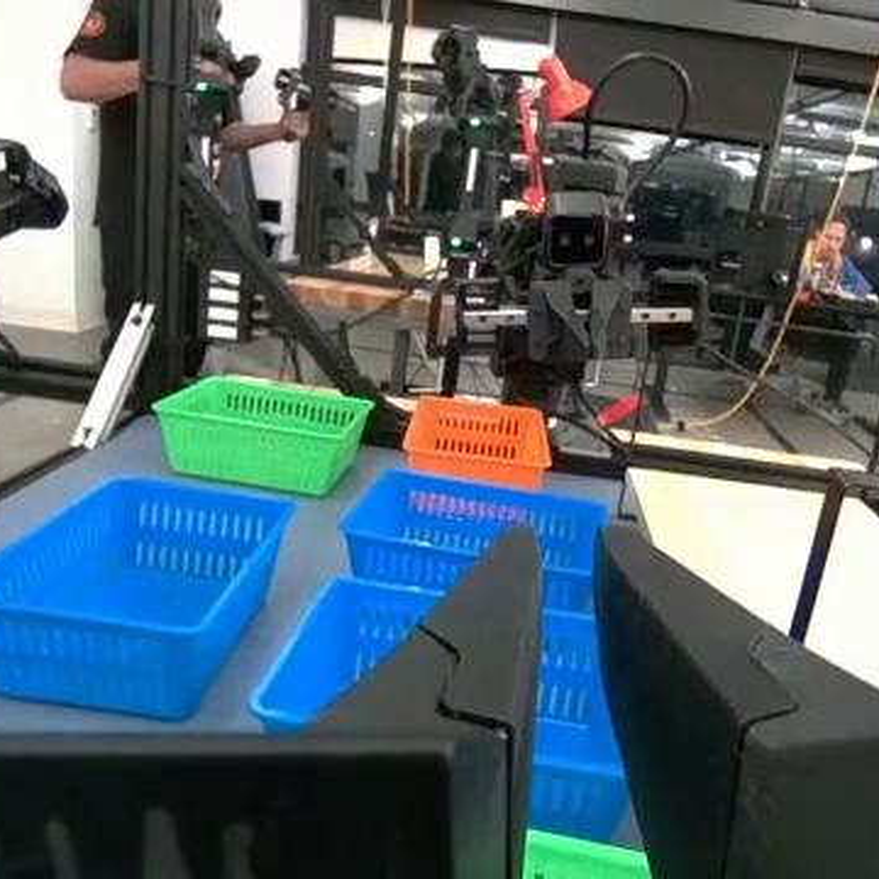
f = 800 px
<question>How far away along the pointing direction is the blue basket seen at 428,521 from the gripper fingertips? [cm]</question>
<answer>39.6 cm.</answer>
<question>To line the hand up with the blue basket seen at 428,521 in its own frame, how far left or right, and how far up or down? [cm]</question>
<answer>6.6 cm left / 19.5 cm down.</answer>
